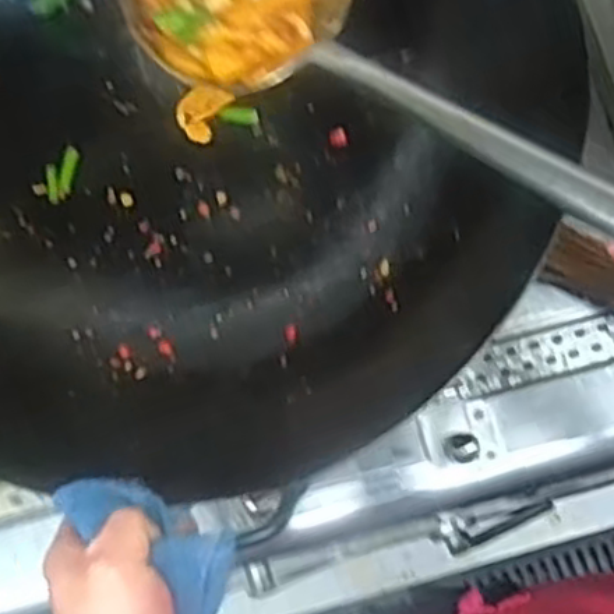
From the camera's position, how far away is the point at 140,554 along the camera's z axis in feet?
1.524

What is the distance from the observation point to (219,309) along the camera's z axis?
0.734m

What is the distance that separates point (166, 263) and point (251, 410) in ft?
0.564

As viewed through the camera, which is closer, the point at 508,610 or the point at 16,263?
the point at 508,610

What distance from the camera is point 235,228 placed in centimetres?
77.6

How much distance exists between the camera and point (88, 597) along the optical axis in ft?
1.493

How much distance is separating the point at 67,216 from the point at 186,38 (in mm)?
238

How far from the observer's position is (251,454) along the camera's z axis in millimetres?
627

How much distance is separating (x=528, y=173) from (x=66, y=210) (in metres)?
0.436

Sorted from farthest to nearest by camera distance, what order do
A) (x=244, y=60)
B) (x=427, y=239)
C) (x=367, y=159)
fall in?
(x=367, y=159)
(x=427, y=239)
(x=244, y=60)

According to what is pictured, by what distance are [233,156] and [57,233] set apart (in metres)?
0.153

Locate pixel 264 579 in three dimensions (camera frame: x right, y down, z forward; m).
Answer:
(-0.043, 0.279, 0.936)

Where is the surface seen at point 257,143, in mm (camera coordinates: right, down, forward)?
(-38, -133, 795)

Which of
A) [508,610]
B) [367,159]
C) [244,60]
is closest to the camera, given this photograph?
[508,610]

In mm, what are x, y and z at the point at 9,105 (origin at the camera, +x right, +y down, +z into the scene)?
(-236, -159, 806)

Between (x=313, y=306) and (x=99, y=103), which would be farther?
(x=99, y=103)

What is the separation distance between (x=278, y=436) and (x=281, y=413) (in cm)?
1.9

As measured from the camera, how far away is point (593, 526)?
1.494m

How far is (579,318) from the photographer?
831 mm

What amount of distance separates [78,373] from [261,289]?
0.497ft

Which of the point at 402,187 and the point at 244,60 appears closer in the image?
the point at 244,60

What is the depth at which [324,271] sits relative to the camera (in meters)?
0.730

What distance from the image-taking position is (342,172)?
2.505 ft
